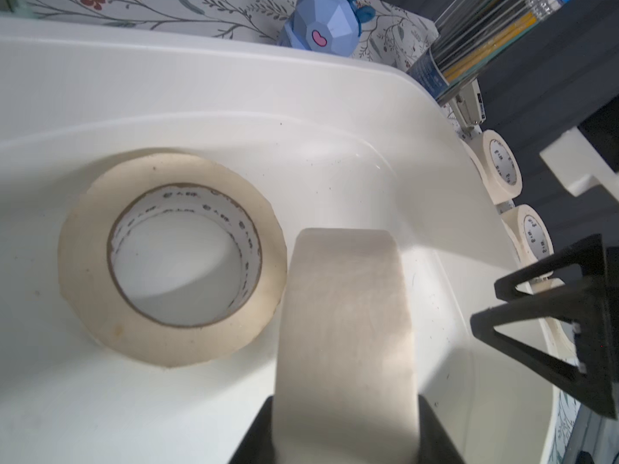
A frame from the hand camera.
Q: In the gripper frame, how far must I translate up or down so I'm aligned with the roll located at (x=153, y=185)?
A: up by 4.2 centimetres
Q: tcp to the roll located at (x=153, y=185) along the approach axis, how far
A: 9.9 centimetres
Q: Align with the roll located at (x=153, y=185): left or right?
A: left
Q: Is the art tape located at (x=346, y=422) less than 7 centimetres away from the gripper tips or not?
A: yes
